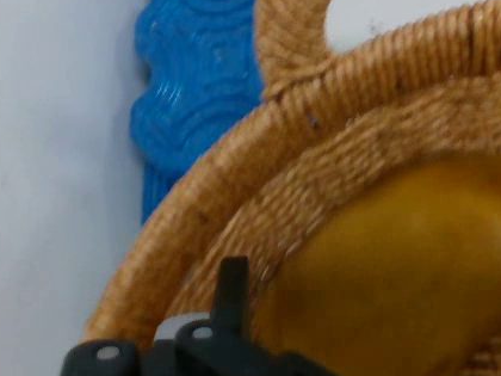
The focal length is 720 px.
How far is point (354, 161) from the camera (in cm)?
21.2
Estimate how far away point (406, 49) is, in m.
0.180
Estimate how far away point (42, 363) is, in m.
0.342
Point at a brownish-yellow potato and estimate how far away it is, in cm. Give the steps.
Pixel: (419, 265)
Opposite edges: (344, 204), (476, 347)
Apparent size = √((476 - 344)² + (347 - 204)²) = 195 px
Physical size ≈ 5.4 cm
Distance = focal length × physical size / apparent size = 720 × 5.4 / 195 = 19.9 cm
